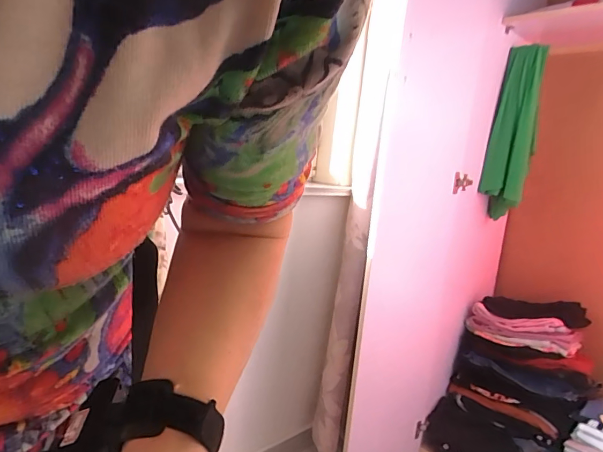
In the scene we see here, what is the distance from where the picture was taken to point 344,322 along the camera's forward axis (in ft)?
4.314

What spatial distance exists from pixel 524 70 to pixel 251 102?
135.7 cm

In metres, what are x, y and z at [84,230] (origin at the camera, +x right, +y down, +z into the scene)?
(-0.107, 0.002, 0.200)

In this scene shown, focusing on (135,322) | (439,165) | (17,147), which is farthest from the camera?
(439,165)

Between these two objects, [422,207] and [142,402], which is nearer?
[142,402]

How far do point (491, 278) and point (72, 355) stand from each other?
4.811 ft

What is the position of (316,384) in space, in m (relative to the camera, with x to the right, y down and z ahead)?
(0.052, 0.547, 1.393)

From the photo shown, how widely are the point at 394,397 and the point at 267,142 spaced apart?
1388 millimetres

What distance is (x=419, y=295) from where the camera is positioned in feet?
4.574

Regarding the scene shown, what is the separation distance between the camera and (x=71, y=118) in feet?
0.521

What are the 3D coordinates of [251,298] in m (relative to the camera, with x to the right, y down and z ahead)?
(-0.037, 0.054, 0.302)

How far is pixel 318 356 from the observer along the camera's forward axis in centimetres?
138.3

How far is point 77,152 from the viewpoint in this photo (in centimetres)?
16.6

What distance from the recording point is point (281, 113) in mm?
229

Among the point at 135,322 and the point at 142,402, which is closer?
the point at 142,402

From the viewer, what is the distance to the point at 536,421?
1.315m

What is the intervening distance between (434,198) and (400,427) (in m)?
0.789

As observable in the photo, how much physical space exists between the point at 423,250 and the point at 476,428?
62.9 cm

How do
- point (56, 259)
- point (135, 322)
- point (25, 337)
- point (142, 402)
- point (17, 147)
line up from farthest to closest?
1. point (135, 322)
2. point (25, 337)
3. point (142, 402)
4. point (56, 259)
5. point (17, 147)

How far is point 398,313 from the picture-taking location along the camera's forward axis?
55.55 inches

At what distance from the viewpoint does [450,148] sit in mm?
1270

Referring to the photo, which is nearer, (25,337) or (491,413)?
(25,337)

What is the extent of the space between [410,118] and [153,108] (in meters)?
1.339
